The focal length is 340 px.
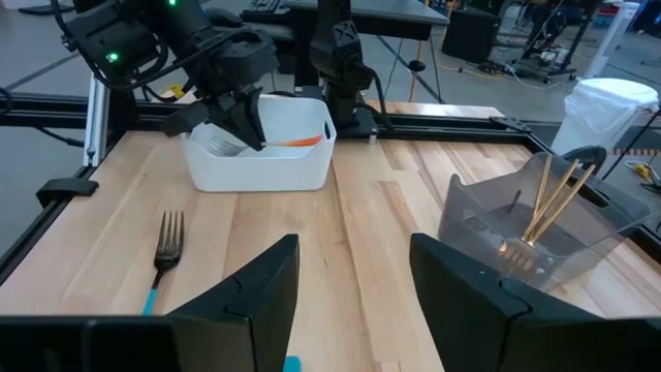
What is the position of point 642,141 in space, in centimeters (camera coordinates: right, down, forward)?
(264.4, -39.2, 277.7)

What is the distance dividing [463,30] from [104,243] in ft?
14.468

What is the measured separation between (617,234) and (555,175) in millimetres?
111

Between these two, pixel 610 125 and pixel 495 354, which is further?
pixel 610 125

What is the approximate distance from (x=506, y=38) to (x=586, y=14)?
2.655 ft

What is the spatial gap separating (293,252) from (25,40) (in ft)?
14.614

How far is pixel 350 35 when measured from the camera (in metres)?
0.501

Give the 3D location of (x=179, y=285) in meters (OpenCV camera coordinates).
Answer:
(-0.143, 0.094, 0.320)

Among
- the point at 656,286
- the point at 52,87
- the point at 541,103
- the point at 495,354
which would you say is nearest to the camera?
the point at 495,354

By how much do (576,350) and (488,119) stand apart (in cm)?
72.7

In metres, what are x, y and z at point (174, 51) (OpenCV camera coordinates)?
(-0.172, -0.153, 0.371)

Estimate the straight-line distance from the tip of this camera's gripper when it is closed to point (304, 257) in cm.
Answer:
26.5

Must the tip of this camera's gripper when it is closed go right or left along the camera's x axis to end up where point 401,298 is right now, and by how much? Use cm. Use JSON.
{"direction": "right", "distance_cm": 6.3}

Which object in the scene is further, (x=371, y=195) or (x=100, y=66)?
(x=371, y=195)

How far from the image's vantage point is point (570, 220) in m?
0.432

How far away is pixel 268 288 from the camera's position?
67 millimetres

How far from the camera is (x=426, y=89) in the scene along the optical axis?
126.72 inches

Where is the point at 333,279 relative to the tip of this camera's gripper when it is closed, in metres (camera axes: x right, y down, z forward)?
(-0.005, 0.076, 0.235)

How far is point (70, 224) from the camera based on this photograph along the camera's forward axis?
0.368 meters

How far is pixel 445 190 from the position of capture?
49.6 cm

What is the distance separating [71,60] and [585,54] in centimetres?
582.6

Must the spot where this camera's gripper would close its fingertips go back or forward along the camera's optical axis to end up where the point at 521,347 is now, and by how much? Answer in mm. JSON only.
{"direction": "back", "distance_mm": 52}

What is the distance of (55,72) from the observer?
265.7 centimetres

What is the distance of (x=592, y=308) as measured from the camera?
0.348 m

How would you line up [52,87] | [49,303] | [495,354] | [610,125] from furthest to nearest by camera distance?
[52,87]
[610,125]
[49,303]
[495,354]

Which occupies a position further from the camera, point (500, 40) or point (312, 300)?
point (500, 40)

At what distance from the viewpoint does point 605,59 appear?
375.0 centimetres
